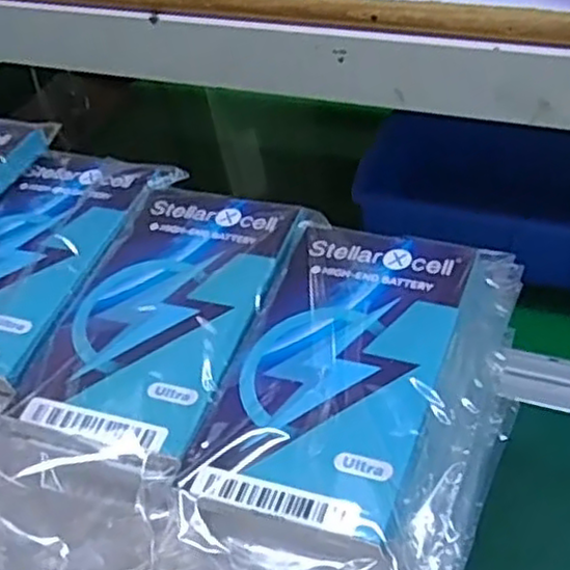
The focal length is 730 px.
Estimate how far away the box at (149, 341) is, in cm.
30.3
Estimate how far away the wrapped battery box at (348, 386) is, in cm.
27.4
